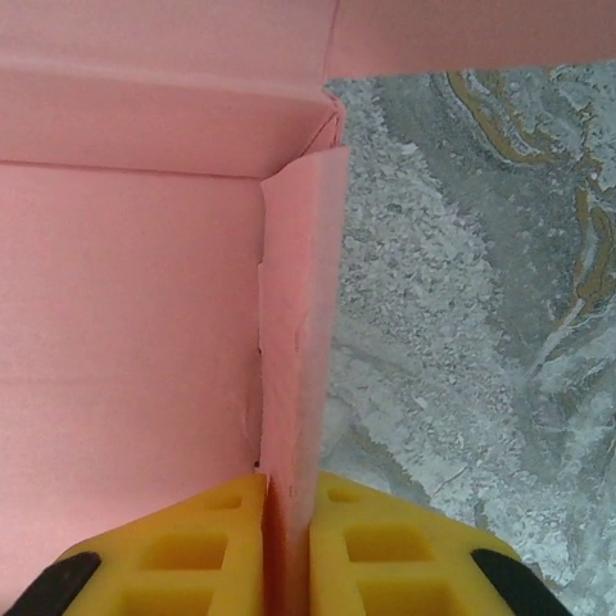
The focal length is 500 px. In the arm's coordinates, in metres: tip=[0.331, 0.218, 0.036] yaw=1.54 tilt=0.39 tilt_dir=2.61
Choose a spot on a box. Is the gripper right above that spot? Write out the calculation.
Box: at (108, 180)
Going straight down, the gripper lands at: (285, 498)
Offset right in the picture ≈ -0.031 m
Offset up in the picture ≈ 0.060 m
Picture right, in the arm's axes = (cos(yaw), sin(yaw)) = (cos(1.54), sin(1.54)) = (0.031, 1.000)
Picture up, in the arm's axes = (-sin(yaw), cos(yaw)) = (-1.000, 0.031)
Move = offset right × picture right + offset up × picture up = -0.031 × (0.031, 1.000) + 0.060 × (-1.000, 0.031) = (-0.061, -0.029) m
Goal = tip + move = (0.331, 0.218) + (-0.061, -0.029) = (0.270, 0.189) m
Distance to move = √((-0.061)² + (-0.029)²) = 0.068 m
Lined up (within 0.02 m)? 0.068 ≥ 0.02, so no
